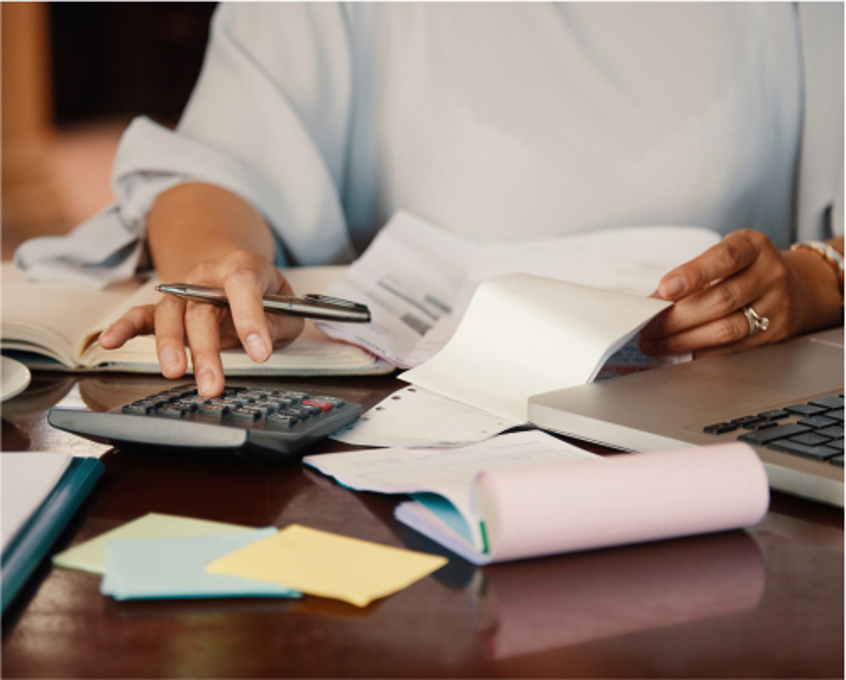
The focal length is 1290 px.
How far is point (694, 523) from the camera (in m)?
0.58
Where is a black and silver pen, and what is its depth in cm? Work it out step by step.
Location: (280, 303)
Opposite edges: (156, 288), (369, 315)
Size in the image = sqrt((369 - 156)^2 + (315 - 288)^2) = 215 px
Real size ≈ 14.5 cm
Distance = focal length * real size / size in the image = 1290 * 14.5 / 215 = 87.0 cm
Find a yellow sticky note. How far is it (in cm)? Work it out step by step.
Location: (329, 565)
Opposite edges: (212, 562), (442, 565)
Size in the image = sqrt((442 - 212)^2 + (565 - 562)^2) = 230 px
Real size ≈ 9.7 cm
Distance = focal length * real size / size in the image = 1290 * 9.7 / 230 = 54.4 cm
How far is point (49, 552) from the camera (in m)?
0.57
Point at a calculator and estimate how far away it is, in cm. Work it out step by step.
Location: (214, 422)
Opposite edges: (51, 422), (359, 415)
Size in the image = sqrt((359 - 51)^2 + (422 - 415)^2) = 308 px
Real size ≈ 16.0 cm
Distance = focal length * real size / size in the image = 1290 * 16.0 / 308 = 67.0 cm
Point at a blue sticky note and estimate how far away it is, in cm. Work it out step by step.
Location: (181, 569)
Opposite edges: (107, 567), (300, 592)
Size in the image = sqrt((300 - 107)^2 + (592 - 567)^2) = 195 px
Real size ≈ 8.1 cm
Distance = focal length * real size / size in the image = 1290 * 8.1 / 195 = 53.6 cm
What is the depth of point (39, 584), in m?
0.54
